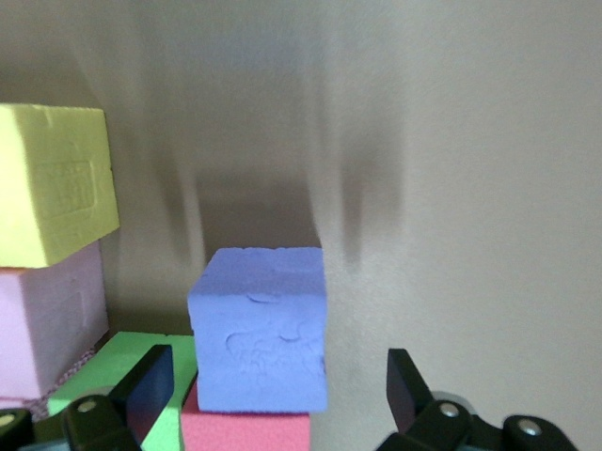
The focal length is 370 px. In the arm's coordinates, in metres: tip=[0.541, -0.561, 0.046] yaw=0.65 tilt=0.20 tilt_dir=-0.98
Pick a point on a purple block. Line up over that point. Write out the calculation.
Purple block: pixel (259, 329)
Going straight down, the gripper lands at: (281, 367)
Error right in the picture ~ -0.006 m
Error up in the picture ~ 0.030 m
Picture right, in the arm's axes = (cos(yaw), sin(yaw)) = (cos(0.65), sin(0.65)) = (0.796, 0.605)
Picture up, in the arm's axes = (-sin(yaw), cos(yaw)) = (-0.605, 0.796)
Move = error right * picture right + error up * picture up = -0.006 * (0.796, 0.605) + 0.030 * (-0.605, 0.796) = (-0.023, 0.020) m
Goal = tip + move = (0.541, -0.561) + (-0.023, 0.020) = (0.518, -0.541) m
Distance to move = sqrt((-0.023)**2 + 0.020**2) = 0.030 m
Lined up to begin with (within 0.02 m)? 0.030 >= 0.02, so no
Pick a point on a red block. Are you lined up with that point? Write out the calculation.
Red block: pixel (245, 430)
Going straight down, the gripper lands at: (281, 367)
Error right in the picture ~ -0.015 m
Error up in the picture ~ -0.024 m
Picture right, in the arm's axes = (cos(yaw), sin(yaw)) = (cos(0.65), sin(0.65)) = (0.796, 0.605)
Picture up, in the arm's axes = (-sin(yaw), cos(yaw)) = (-0.605, 0.796)
Move = error right * picture right + error up * picture up = -0.015 * (0.796, 0.605) + (-0.024) * (-0.605, 0.796) = (0.003, -0.028) m
Goal = tip + move = (0.541, -0.561) + (0.003, -0.028) = (0.544, -0.589) m
Distance to move = sqrt(0.003**2 + (-0.028)**2) = 0.028 m
Lined up (within 0.02 m)? 0.028 >= 0.02, so no
